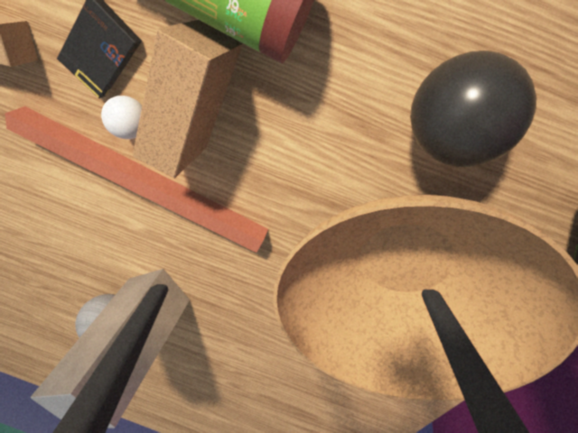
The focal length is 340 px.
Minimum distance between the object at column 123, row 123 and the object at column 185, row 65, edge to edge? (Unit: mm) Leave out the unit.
15
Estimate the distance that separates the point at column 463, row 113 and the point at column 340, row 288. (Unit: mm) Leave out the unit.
202
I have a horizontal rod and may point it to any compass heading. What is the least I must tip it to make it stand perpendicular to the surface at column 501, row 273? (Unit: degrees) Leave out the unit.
49
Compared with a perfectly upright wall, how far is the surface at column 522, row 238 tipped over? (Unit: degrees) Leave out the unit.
38
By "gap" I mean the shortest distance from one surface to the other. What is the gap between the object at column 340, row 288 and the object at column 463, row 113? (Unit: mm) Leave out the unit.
19
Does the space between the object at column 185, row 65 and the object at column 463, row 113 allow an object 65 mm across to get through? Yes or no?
yes
